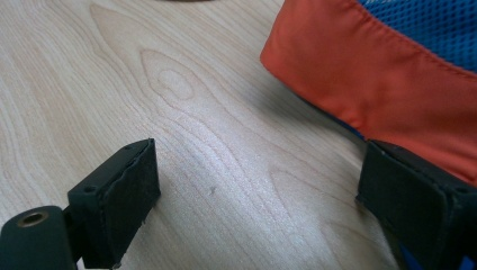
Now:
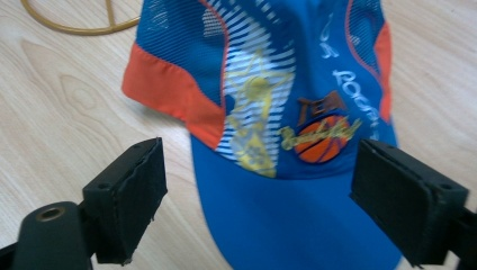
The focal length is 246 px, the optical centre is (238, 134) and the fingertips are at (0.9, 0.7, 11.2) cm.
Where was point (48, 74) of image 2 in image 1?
[123, 47]
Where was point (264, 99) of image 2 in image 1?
out of view
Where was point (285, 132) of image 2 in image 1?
out of view
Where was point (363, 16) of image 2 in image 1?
out of view
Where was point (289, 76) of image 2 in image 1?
out of view
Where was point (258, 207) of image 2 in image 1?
out of view
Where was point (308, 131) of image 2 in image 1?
out of view
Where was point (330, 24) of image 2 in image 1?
out of view
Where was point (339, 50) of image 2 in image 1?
out of view
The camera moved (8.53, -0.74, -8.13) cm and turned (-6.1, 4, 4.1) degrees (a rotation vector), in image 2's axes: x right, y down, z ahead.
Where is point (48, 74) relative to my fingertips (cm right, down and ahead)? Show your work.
In image 1: (123, 47)
Lens distortion: small
Without the rotation = (123, 47) rotated by (6.1, -4, -4.1) degrees = (88, 22)
Disparity in y = 22 - 74 = -52 px
Pixels from centre = 22 - 134 = -112 px
Depth = (focal length * move down - pixels from centre * move ahead) / disparity = (246 * (-0.74) - (-112) * (-8.13)) / (-52) = (-182.04 - 910.56) / (-52) = -1092.6 / (-52) = 21.0 cm
Right of the camera ~ -16.4 cm
Down from the camera ~ -5.2 cm
From the fingertips = (right, down, depth) - fingertips = (-16.4, -5.2, 21.0) - (0.9, 0.7, 11.2) = (-17.3, -5.9, 9.8) cm
Between the fingers? no
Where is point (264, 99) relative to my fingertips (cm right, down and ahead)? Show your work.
In image 1: out of view, so can't triangulate
Depth by eye ~ 13.4 cm
Right of the camera = (x - centre x) * depth / focal length = (264 - 238) * 13.4 / 246 = 1.4 cm
Down from the camera = (y - centre y) * depth / focal length = (99 - 134) * 13.4 / 246 = -1.9 cm
From the fingertips = (right, down, depth) - fingertips = (1.4, -1.9, 13.4) - (0.9, 0.7, 11.2) = (0.5, -2.6, 2.2) cm
Between the fingers? no
